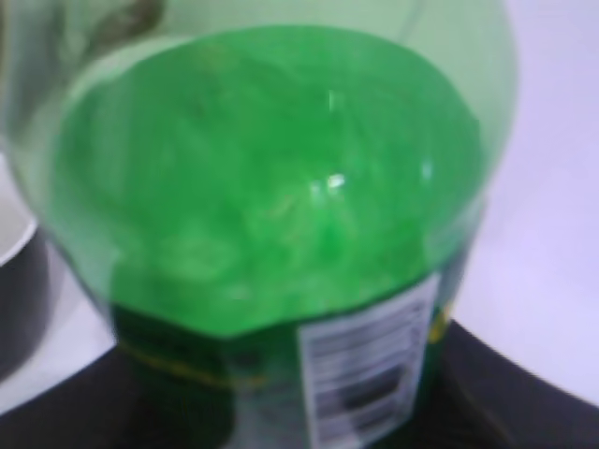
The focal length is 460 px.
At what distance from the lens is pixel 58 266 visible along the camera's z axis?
10.06 inches

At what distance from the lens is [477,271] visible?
34.7cm

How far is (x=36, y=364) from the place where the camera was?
22.1 centimetres

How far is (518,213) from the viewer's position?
1.195 feet

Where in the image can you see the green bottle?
[272, 224]

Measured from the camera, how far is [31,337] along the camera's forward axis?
227 millimetres

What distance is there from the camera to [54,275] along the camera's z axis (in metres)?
0.25

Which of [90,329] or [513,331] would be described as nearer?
[90,329]

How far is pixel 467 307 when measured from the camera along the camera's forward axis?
0.34 meters

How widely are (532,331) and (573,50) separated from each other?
0.862 feet

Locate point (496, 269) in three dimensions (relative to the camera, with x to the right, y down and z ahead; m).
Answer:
(0.146, 0.047, 0.347)

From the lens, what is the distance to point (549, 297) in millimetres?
338

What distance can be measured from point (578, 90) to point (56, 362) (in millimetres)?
442

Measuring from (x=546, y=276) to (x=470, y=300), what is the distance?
6.1 centimetres

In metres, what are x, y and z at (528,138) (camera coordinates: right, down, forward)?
(0.190, -0.058, 0.389)

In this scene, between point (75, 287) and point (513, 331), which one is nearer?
point (75, 287)
